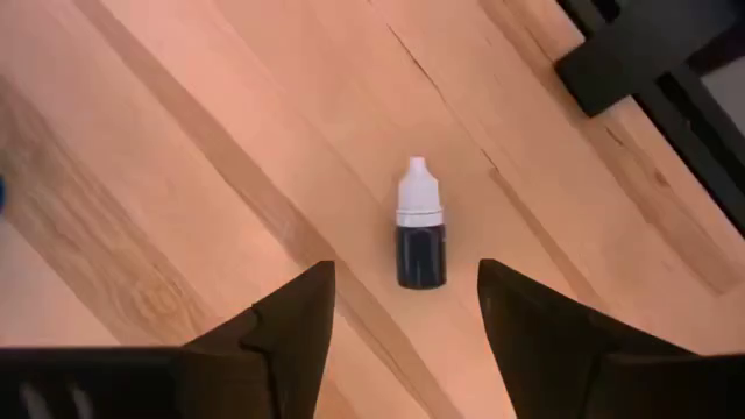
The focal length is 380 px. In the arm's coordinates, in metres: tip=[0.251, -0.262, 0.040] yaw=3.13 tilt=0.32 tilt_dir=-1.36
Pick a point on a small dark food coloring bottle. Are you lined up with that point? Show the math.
Small dark food coloring bottle: at (420, 228)
Spot straight below the gripper: (409, 261)
Gap right in the image: about 0.004 m
Gap up in the image: about 0.012 m
Image right, in the arm's axes = (cos(yaw), sin(yaw)) = (cos(3.13), sin(3.13)) = (-1.000, 0.012)
Image up, in the arm's axes = (-sin(yaw), cos(yaw)) = (-0.012, -1.000)
Move = gap right * image right + gap up * image up = 0.004 * (-1.000, 0.012) + 0.012 * (-0.012, -1.000) = (-0.004, -0.012) m
Goal = tip + move = (0.251, -0.262) + (-0.004, -0.012) = (0.247, -0.274) m
Length of the move = sqrt((-0.004)^2 + (-0.012)^2) = 0.013 m
Lined up (within 0.02 m)? 0.013 < 0.02, so yes
